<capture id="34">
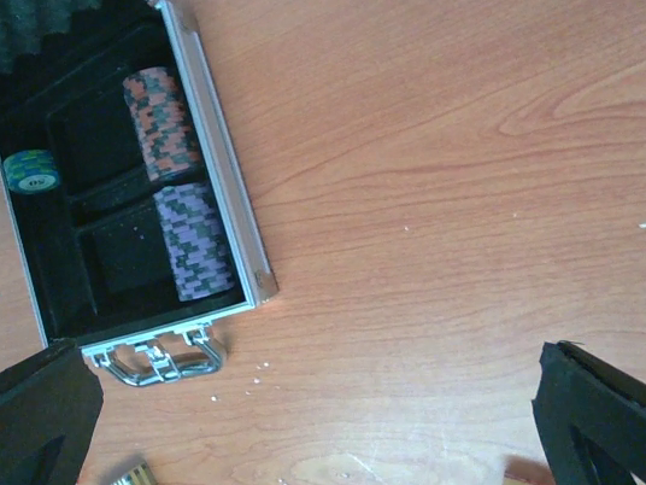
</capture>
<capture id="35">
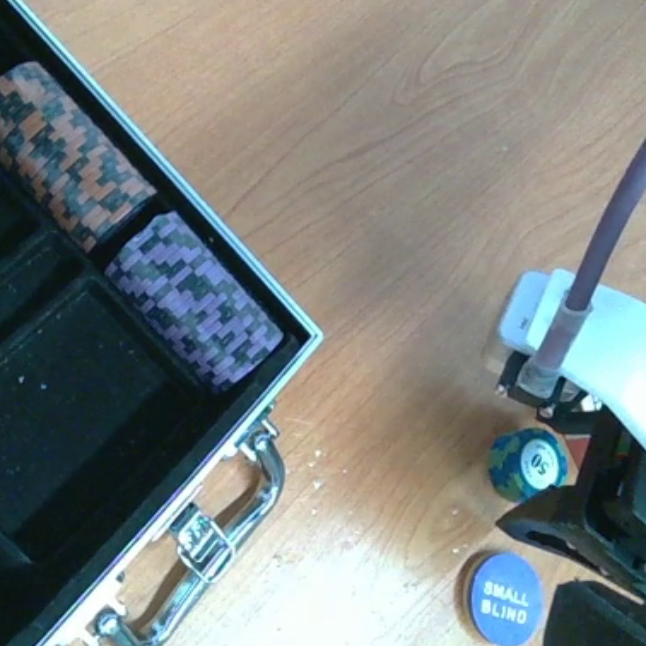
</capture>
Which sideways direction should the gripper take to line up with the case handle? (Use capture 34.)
left
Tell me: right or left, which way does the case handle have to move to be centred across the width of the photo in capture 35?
right
